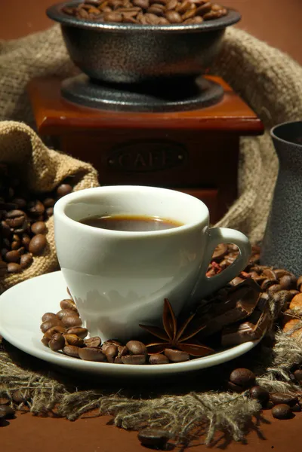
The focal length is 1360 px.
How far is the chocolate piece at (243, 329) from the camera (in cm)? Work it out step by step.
Edge pixels: (221, 344), (270, 320)
Physical span: about 2.9 cm
Span in the image = sqrt((270 - 221)^2 + (344 - 320)^2) = 55 px
Depth = focal length * physical span / span in the image = 1360 * 2.9 / 55 = 71.7 cm
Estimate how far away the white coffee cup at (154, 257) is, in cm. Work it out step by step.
Edge pixels: (56, 255), (250, 255)
Physical span: about 10.4 cm
Span in the image = 250 - 56 = 194 px
Depth = focal length * physical span / span in the image = 1360 * 10.4 / 194 = 72.9 cm
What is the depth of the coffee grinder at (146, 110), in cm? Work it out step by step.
Edge pixels: (35, 121), (262, 122)
Physical span: about 15.5 cm
Span in the image = sqrt((262 - 35)^2 + (122 - 121)^2) = 227 px
Depth = focal length * physical span / span in the image = 1360 * 15.5 / 227 = 92.9 cm
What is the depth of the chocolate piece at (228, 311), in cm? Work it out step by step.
Edge pixels: (198, 321), (261, 291)
Physical span: about 3.9 cm
Span in the image = sqrt((261 - 198)^2 + (321 - 291)^2) = 70 px
Depth = focal length * physical span / span in the image = 1360 * 3.9 / 70 = 75.8 cm
